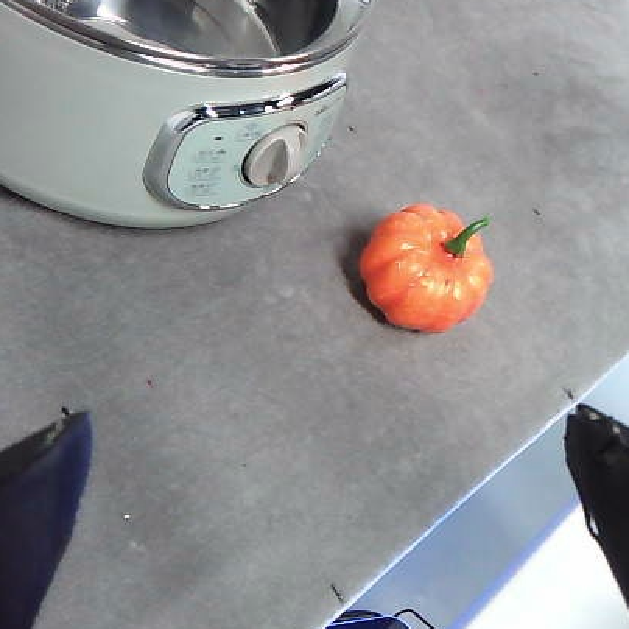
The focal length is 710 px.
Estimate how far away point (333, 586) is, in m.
0.350
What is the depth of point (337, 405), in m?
0.406
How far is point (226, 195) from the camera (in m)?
0.378
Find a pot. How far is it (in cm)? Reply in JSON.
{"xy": [139, 70], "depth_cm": 30.6}
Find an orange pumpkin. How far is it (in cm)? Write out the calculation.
Position in the image: (425, 268)
Edges: (363, 253), (489, 283)
Apparent size = sqrt((489 - 363)^2 + (283 - 253)^2) = 130 px
True size ≈ 8.3 cm
Distance from the camera = focal length * true size / apparent size = 710 * 8.3 / 130 = 45.3 cm
